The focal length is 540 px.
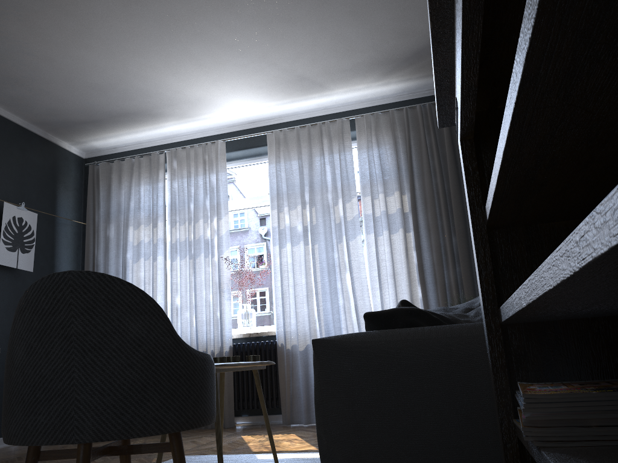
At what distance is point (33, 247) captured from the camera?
5.01 metres

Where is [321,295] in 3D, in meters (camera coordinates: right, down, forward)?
(0.11, 0.50, 4.80)

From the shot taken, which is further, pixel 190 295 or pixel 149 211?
pixel 149 211

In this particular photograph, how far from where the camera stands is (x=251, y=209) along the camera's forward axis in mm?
5630

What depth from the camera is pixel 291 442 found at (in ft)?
12.0

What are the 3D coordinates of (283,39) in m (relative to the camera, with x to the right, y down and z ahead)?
(-0.20, -1.57, 4.19)

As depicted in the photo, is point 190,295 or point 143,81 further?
point 190,295

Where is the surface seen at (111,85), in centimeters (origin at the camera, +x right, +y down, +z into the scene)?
(-173, -135, 467)

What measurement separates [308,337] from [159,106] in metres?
2.60

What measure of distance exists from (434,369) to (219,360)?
1.36 metres

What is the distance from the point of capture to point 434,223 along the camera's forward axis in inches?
184

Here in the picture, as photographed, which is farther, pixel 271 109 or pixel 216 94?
pixel 271 109

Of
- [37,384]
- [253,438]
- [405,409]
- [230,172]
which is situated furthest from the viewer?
[230,172]

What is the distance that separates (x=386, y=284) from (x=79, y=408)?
3493mm

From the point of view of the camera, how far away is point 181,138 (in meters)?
5.76

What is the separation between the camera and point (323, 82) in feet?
16.0

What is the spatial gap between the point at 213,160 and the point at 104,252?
1489 mm

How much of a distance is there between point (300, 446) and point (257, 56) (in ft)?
9.89

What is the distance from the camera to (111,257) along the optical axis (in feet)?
18.2

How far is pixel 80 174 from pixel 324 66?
3111 mm

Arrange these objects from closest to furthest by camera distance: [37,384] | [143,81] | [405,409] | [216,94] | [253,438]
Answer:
[405,409]
[37,384]
[253,438]
[143,81]
[216,94]

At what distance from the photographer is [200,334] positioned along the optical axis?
16.5 ft

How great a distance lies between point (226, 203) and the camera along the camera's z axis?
530 centimetres
